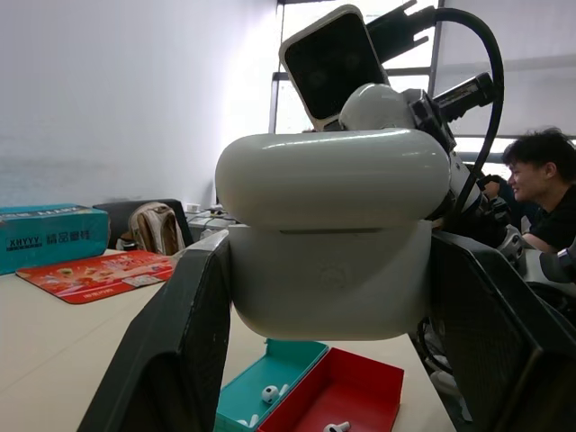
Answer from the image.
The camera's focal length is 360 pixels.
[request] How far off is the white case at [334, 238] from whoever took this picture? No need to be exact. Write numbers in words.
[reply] eighty-six millimetres
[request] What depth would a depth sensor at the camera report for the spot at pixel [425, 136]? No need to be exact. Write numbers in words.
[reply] seventy-seven millimetres
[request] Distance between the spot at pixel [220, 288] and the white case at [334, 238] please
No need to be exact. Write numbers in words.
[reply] thirty millimetres
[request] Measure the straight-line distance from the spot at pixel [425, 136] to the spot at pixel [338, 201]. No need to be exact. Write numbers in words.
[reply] twenty-four millimetres
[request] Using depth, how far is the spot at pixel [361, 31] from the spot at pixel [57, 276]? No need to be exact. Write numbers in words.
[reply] seven hundred fifteen millimetres
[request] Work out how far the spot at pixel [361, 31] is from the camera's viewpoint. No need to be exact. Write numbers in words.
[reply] one hundred eighty millimetres
